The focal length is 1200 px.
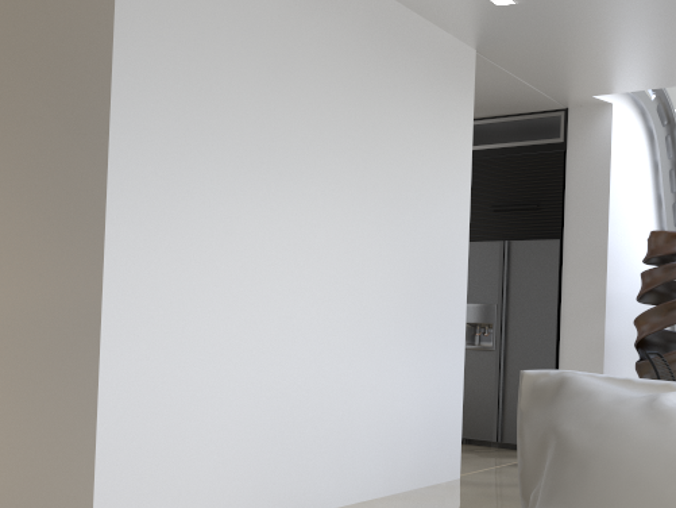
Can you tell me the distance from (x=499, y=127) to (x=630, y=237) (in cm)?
180

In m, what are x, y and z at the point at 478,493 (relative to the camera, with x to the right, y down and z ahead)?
(0.86, 1.47, 7.25)

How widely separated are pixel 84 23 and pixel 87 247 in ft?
2.96

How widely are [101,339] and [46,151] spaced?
815mm

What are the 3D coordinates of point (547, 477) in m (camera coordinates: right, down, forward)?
(0.22, 0.23, 1.22)

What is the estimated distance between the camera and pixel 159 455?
5045 millimetres

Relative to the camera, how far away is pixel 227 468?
18.0 feet

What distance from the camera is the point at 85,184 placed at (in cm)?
479

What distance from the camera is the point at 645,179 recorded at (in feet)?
33.5

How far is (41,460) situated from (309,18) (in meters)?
2.66

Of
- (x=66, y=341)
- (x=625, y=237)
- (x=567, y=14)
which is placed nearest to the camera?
(x=66, y=341)

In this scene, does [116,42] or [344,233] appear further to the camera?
[344,233]

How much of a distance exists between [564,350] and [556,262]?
2.42ft

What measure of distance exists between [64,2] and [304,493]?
107 inches

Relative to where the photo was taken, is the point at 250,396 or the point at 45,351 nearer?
the point at 45,351

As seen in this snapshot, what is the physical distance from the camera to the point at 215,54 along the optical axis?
541 centimetres

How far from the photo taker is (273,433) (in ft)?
19.2

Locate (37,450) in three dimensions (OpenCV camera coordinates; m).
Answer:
(-1.21, 0.79, 4.81)

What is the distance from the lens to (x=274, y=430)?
19.3 ft

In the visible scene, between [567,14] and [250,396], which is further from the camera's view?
[567,14]

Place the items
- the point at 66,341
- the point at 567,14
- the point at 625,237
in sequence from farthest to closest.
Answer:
1. the point at 625,237
2. the point at 567,14
3. the point at 66,341

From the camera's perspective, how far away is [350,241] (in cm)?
657

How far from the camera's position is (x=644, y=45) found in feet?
25.8
